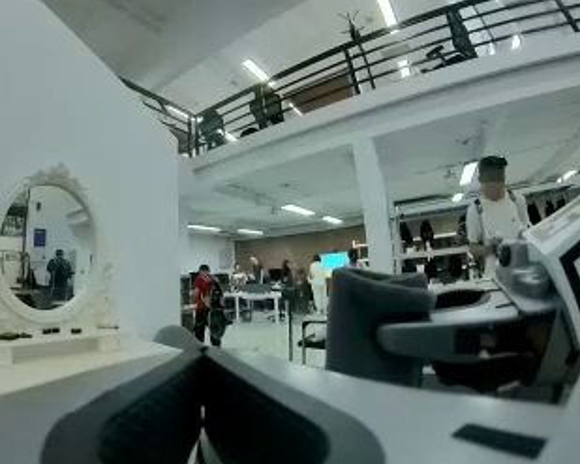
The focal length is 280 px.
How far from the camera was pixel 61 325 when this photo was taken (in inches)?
34.99

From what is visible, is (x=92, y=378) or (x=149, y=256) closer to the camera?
(x=92, y=378)

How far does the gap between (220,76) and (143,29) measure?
1.656m

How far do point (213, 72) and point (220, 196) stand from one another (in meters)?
2.406

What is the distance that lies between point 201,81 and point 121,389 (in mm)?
5746

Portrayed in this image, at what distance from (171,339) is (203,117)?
330.5cm

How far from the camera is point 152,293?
4.492 feet

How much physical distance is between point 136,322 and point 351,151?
258.2 centimetres

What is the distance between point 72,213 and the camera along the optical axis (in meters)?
1.018

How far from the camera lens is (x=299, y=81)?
10.393 feet

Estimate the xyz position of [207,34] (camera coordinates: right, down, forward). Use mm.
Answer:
(-1121, -3154, 3762)

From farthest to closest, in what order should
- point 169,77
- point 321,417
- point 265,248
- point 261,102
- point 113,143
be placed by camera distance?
point 265,248 → point 169,77 → point 261,102 → point 113,143 → point 321,417

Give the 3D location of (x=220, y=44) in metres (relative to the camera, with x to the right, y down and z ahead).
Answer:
(-0.907, -2.920, 3.768)

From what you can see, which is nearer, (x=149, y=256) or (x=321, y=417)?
(x=321, y=417)

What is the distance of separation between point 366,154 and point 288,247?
3.621 metres

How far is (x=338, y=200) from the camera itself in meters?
5.328

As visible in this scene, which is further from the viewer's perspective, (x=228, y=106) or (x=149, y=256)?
(x=228, y=106)

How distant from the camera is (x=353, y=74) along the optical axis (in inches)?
111.89

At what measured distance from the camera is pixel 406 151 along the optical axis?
3.004 m

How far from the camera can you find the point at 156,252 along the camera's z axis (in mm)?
1431

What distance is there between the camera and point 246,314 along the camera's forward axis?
5.448 m

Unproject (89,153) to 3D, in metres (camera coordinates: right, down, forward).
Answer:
(-0.946, -0.382, 1.089)

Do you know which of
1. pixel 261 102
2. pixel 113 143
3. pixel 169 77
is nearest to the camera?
pixel 113 143
